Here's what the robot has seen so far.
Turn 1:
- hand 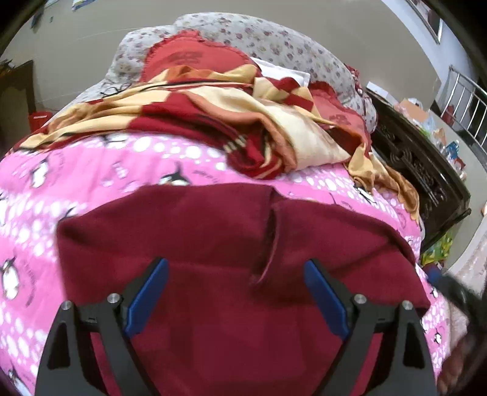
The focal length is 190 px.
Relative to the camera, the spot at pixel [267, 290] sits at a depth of 14 cm.
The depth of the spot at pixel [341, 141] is 31 cm.
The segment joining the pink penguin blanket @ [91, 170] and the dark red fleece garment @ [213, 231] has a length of 15 cm.
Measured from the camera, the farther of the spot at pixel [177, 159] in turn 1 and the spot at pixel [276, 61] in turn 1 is the spot at pixel [276, 61] in turn 1.
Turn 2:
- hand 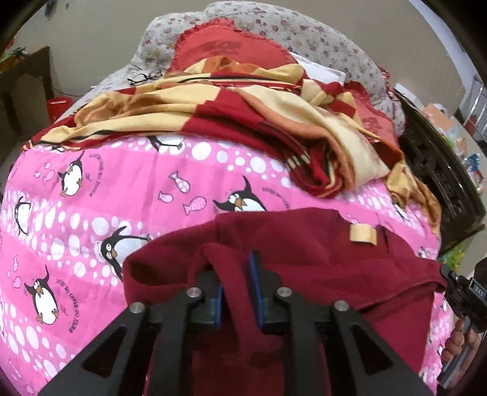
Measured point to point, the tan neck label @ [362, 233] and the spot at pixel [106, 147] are 29 cm apart.
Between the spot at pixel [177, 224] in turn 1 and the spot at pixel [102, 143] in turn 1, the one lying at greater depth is the spot at pixel [102, 143] in turn 1.
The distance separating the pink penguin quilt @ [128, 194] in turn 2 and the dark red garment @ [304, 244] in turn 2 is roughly 16 cm.
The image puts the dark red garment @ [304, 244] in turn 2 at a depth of 14 cm.
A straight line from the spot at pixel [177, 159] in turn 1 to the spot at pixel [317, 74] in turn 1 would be 80 cm long.
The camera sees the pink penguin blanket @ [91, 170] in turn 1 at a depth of 15 cm.
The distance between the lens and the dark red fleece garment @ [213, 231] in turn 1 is 15 cm.
